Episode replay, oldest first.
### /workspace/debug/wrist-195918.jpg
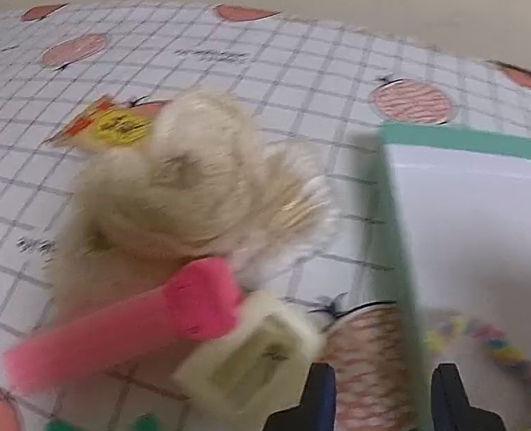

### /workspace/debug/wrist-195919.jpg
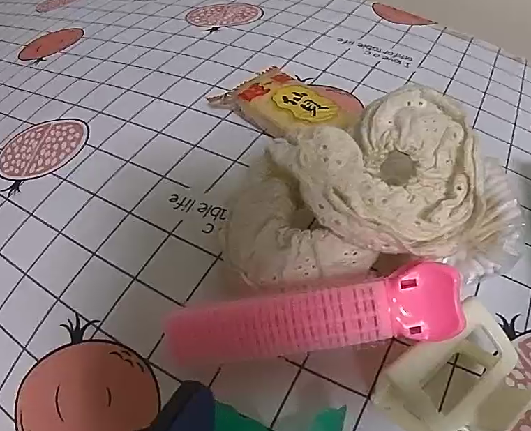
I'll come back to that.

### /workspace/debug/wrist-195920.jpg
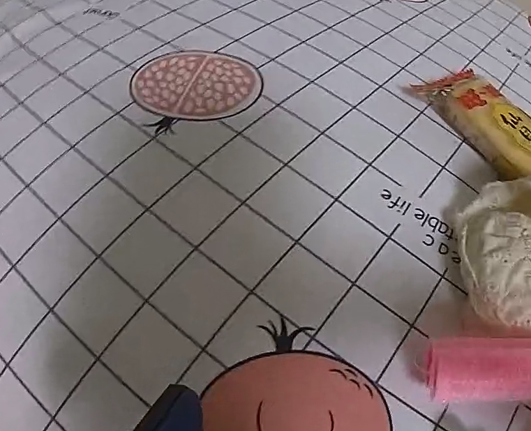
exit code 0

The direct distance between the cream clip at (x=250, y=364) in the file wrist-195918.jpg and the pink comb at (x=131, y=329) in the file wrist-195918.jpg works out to 45 mm.
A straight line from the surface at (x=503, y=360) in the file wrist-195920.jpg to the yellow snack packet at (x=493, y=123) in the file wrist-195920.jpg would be 131 mm long.
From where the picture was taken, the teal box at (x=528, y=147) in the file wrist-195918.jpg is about 235 mm away.
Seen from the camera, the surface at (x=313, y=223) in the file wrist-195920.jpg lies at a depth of 181 mm.
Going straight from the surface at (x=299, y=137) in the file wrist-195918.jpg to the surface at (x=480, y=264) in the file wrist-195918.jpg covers 137 mm.
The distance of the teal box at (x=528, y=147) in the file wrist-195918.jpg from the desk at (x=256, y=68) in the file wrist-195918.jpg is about 213 mm.
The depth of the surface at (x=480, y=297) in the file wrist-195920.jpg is 149 mm.
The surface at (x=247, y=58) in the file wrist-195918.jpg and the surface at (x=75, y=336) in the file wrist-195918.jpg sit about 267 mm from each other.
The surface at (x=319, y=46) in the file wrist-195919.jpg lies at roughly 333 mm from the camera.
